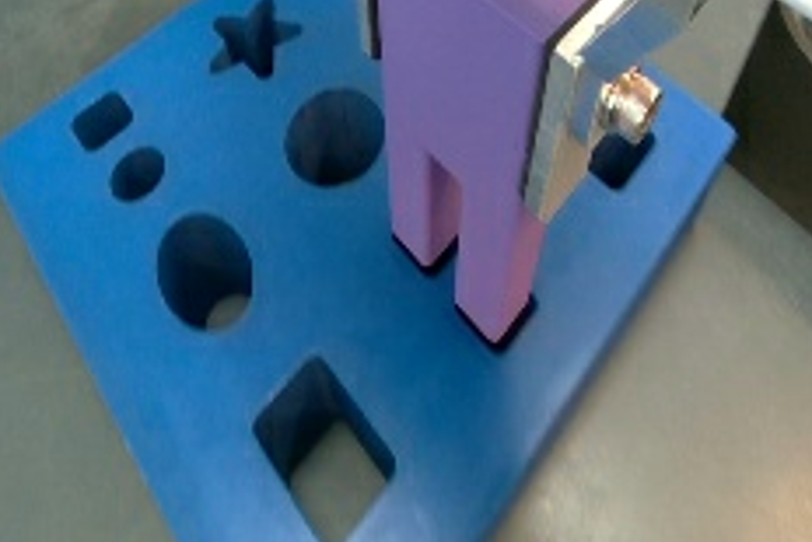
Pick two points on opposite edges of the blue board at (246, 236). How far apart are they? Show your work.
Physical size ≈ 23.7 cm
Edge pixels: (46, 111), (553, 428)
Size in pixels = √((553 − 46)² + (428 − 111)²) = 598 px
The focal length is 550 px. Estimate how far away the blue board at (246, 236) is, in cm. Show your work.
Depth = focal length × physical size / size in pixels = 550 × 23.7 / 598 = 21.8 cm
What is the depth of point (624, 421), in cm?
22.6
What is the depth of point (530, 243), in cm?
16.4
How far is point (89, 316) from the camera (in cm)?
19.7
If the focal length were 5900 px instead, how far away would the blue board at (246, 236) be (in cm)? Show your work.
Depth = focal length × physical size / size in pixels = 5900 × 23.7 / 598 = 233.8 cm
